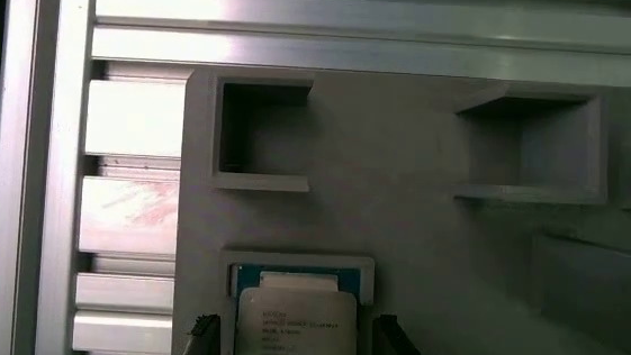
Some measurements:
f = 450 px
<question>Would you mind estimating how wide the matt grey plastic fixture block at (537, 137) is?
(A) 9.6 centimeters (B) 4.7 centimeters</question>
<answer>(B)</answer>
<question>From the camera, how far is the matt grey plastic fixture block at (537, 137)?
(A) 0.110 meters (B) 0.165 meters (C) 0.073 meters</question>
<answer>(B)</answer>
